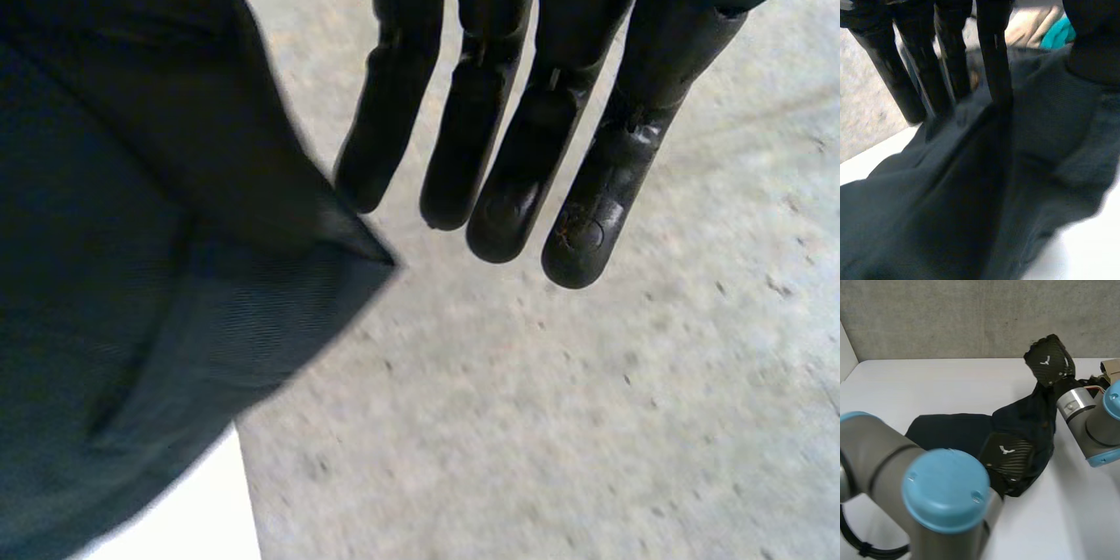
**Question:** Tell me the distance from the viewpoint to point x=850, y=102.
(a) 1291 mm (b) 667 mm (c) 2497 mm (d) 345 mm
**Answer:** b

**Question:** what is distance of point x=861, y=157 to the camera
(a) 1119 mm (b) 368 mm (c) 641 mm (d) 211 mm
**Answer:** c

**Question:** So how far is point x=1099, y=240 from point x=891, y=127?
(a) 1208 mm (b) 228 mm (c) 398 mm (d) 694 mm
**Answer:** d

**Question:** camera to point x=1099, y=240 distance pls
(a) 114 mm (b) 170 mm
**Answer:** b

